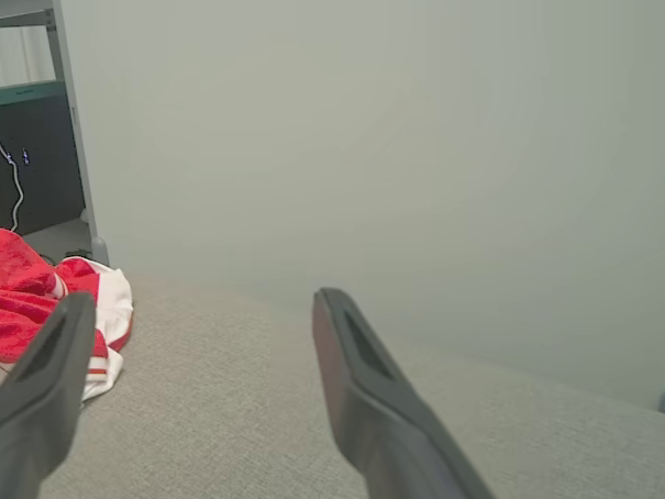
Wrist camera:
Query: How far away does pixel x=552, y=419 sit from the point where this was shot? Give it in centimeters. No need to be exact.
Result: approx. 38 cm
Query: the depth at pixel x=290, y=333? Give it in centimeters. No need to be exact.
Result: approx. 47 cm
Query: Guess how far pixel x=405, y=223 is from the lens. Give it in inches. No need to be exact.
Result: approx. 29 in
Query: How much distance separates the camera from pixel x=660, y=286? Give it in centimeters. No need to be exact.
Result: approx. 63 cm
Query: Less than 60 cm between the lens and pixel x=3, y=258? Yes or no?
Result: yes
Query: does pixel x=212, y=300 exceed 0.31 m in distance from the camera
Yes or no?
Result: yes
